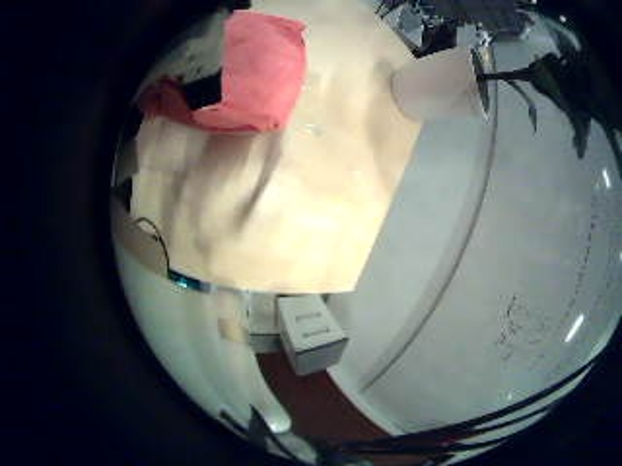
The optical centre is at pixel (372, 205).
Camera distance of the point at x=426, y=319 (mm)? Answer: approx. 620 mm
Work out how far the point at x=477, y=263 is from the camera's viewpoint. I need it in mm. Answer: approx. 555 mm
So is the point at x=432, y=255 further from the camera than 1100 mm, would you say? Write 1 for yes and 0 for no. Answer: 0
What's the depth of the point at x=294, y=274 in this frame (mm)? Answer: approx. 281 mm
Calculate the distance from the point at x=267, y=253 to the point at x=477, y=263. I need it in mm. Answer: approx. 776 mm
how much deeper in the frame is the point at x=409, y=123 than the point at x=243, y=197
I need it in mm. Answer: approx. 196 mm
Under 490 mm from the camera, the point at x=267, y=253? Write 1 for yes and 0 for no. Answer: 1
